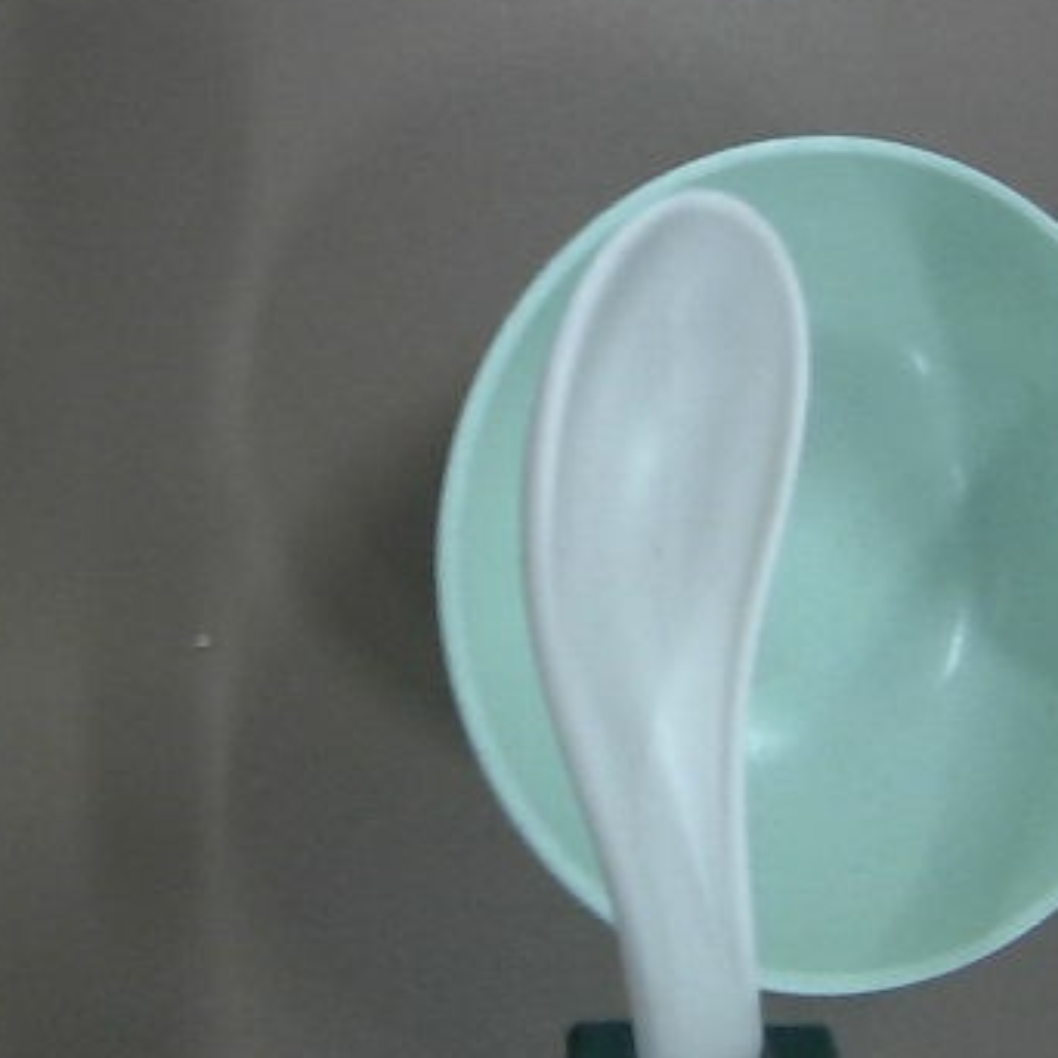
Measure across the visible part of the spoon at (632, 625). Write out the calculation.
Physical size ≈ 2.7 cm
Endpoints: (529, 619), (754, 634)
Apparent size = √((754 - 529)² + (634 - 619)²) = 225 px
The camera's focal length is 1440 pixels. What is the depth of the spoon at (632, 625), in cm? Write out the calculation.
Depth = focal length · physical size / apparent size = 1440 · 2.7 / 225 = 17.3 cm
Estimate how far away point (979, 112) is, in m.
0.312
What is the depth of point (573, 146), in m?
0.284
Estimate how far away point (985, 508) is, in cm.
27.7
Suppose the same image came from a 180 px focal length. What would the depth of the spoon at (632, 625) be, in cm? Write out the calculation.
Depth = focal length · physical size / apparent size = 180 · 2.7 / 225 = 2.2 cm
